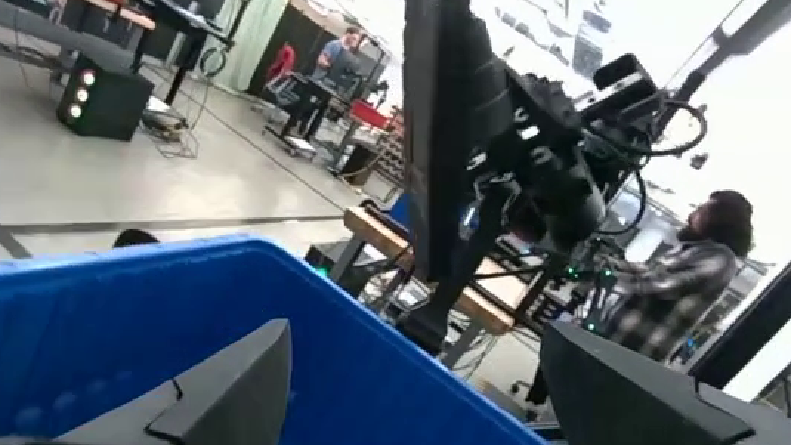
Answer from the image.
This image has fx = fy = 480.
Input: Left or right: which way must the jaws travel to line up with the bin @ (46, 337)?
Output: left
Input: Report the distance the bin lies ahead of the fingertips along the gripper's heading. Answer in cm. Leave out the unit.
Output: 20.1
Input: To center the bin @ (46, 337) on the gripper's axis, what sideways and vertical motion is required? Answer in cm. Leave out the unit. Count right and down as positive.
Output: (-25.0, 11.0)
